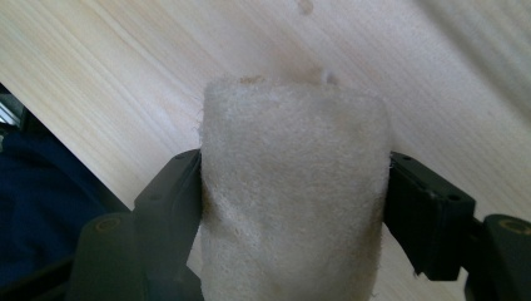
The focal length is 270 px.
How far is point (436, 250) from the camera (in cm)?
6.9
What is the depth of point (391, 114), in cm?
11.4
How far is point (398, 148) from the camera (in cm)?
11.7
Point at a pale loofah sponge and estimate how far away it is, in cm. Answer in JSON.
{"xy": [296, 149], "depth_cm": 6.9}
